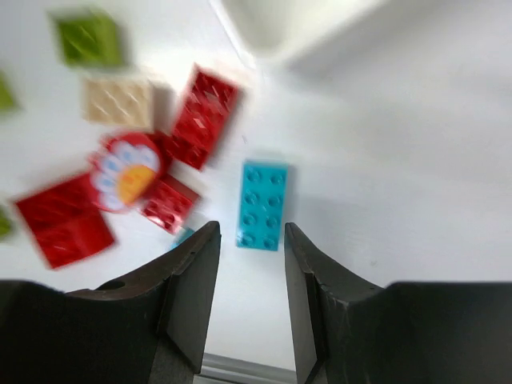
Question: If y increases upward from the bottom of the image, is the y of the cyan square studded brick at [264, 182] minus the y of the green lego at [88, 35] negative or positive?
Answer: negative

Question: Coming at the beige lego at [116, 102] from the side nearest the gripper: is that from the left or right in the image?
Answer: right

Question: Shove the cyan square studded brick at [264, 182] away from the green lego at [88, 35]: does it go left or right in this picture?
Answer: right

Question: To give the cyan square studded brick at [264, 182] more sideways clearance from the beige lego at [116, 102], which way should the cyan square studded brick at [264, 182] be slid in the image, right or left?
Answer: right

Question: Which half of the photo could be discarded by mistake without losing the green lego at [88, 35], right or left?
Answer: right

